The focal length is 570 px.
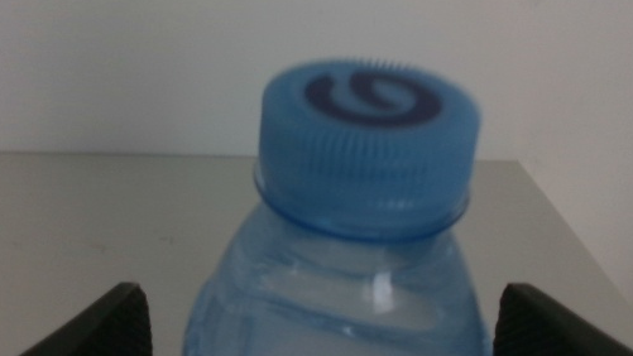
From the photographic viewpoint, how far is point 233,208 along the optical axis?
312 mm

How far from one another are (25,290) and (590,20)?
330 millimetres

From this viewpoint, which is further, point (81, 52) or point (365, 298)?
point (81, 52)

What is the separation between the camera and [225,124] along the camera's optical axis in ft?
1.17

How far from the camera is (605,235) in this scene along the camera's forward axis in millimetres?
436

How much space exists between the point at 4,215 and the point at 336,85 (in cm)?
19.4

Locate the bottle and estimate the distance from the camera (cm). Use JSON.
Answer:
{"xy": [364, 195], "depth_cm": 33.1}

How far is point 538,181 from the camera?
40.1 cm

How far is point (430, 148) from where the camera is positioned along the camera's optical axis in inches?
13.78

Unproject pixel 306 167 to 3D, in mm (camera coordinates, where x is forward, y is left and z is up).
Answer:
(340, 6, 6)

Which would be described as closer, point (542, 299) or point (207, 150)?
point (542, 299)

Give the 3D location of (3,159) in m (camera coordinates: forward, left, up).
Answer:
(0.327, 0.182, 0.011)

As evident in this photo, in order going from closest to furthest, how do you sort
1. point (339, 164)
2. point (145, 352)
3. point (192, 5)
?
point (145, 352) < point (192, 5) < point (339, 164)

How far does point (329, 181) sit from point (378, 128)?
1.72 inches

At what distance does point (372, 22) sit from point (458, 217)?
12.1cm

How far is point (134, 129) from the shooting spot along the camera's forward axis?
35.2 centimetres

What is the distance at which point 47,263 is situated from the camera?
262mm

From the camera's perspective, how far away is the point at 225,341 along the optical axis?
0.773 feet
